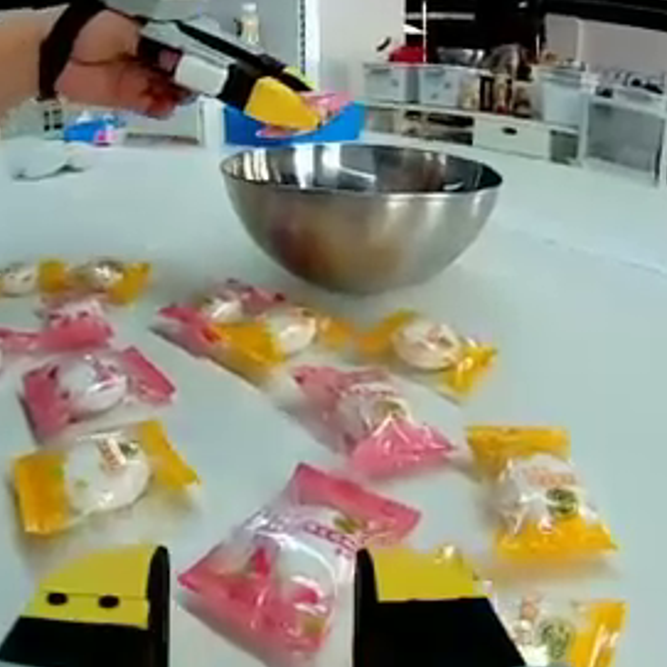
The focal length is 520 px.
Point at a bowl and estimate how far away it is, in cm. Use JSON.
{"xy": [360, 217], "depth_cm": 28.1}
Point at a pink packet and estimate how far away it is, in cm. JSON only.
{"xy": [271, 582], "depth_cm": 14.2}
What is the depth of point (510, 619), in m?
0.119
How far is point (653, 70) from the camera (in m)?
4.890
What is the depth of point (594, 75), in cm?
180.3
